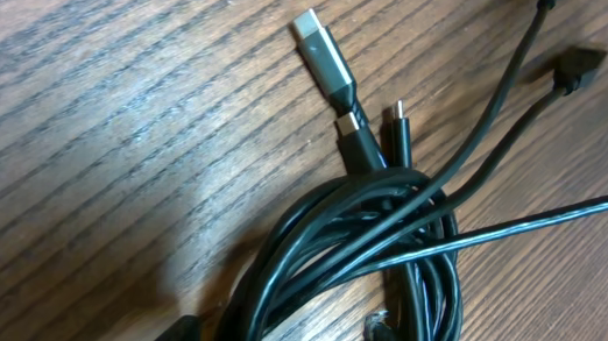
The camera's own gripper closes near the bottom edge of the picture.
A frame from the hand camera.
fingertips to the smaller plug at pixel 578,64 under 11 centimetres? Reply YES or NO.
NO

